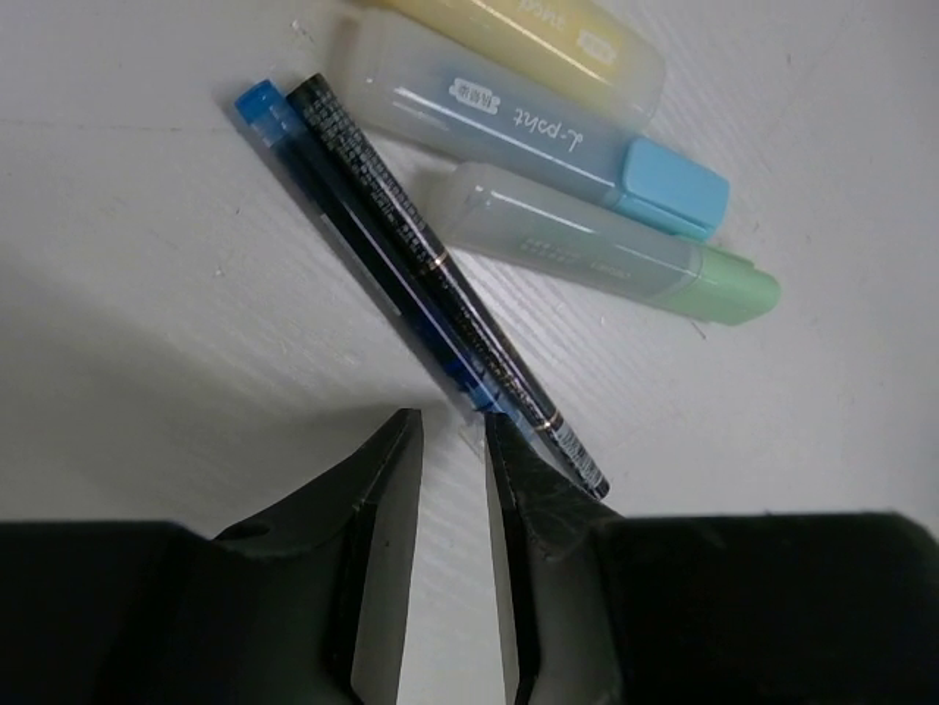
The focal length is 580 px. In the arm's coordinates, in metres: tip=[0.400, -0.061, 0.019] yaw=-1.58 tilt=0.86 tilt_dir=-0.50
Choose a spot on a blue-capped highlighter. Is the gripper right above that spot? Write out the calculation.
Blue-capped highlighter: at (418, 87)
Going straight down, the gripper lands at: (439, 417)
Gap right in the image ~ -0.011 m
Gap up in the image ~ 0.079 m
Image right, in the arm's axes = (cos(yaw), sin(yaw)) = (cos(-1.58), sin(-1.58)) = (-0.009, -1.000)
Image up, in the arm's axes = (-sin(yaw), cos(yaw)) = (1.000, -0.009)
Move = gap right * image right + gap up * image up = -0.011 * (-0.009, -1.000) + 0.079 * (1.000, -0.009) = (0.079, 0.010) m
New position = tip + move = (0.400, -0.061) + (0.079, 0.010) = (0.479, -0.051) m
Length of the move = sqrt(0.079**2 + 0.010**2) = 0.080 m
Lined up (within 0.02 m)? 0.080 >= 0.02, so no
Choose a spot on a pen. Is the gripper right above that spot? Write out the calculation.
Pen: at (421, 250)
Going straight down, the gripper lands at: (439, 417)
Gap right in the image ~ -0.008 m
Gap up in the image ~ 0.044 m
Image right, in the arm's axes = (cos(yaw), sin(yaw)) = (cos(-1.58), sin(-1.58)) = (-0.009, -1.000)
Image up, in the arm's axes = (-sin(yaw), cos(yaw)) = (1.000, -0.009)
Move = gap right * image right + gap up * image up = -0.008 * (-0.009, -1.000) + 0.044 * (1.000, -0.009) = (0.044, 0.008) m
New position = tip + move = (0.400, -0.061) + (0.044, 0.008) = (0.444, -0.053) m
Length of the move = sqrt(0.044**2 + 0.008**2) = 0.045 m
Lined up (within 0.02 m)? 0.045 >= 0.02, so no
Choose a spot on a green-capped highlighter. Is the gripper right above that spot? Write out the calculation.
Green-capped highlighter: at (490, 212)
Going straight down, the gripper lands at: (439, 417)
Gap right in the image ~ 0.005 m
Gap up in the image ~ 0.052 m
Image right, in the arm's axes = (cos(yaw), sin(yaw)) = (cos(-1.58), sin(-1.58)) = (-0.009, -1.000)
Image up, in the arm's axes = (-sin(yaw), cos(yaw)) = (1.000, -0.009)
Move = gap right * image right + gap up * image up = 0.005 * (-0.009, -1.000) + 0.052 * (1.000, -0.009) = (0.052, -0.005) m
New position = tip + move = (0.400, -0.061) + (0.052, -0.005) = (0.452, -0.066) m
Length of the move = sqrt(0.052**2 + (-0.005)**2) = 0.052 m
Lined up (within 0.02 m)? 0.052 >= 0.02, so no
